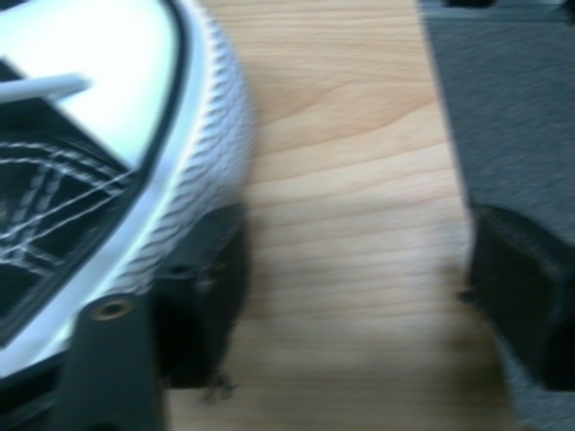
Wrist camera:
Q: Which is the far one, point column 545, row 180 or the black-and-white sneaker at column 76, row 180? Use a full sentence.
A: Given point column 545, row 180 and the black-and-white sneaker at column 76, row 180, the farther one from the lens is point column 545, row 180.
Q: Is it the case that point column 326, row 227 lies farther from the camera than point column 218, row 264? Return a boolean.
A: true
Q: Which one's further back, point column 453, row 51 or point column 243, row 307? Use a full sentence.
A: Depth comparison of point column 453, row 51 and point column 243, row 307: the farther is point column 453, row 51.
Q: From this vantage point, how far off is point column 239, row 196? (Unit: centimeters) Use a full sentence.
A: The camera is separated from point column 239, row 196 by 12.2 cm.
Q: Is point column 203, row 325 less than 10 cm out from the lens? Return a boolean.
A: true
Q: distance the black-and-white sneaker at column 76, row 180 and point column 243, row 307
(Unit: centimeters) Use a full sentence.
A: The black-and-white sneaker at column 76, row 180 and point column 243, row 307 sit about 5.0 cm from each other.
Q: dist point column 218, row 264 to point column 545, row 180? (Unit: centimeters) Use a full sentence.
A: The direct distance between point column 218, row 264 and point column 545, row 180 works out to 89.8 cm.
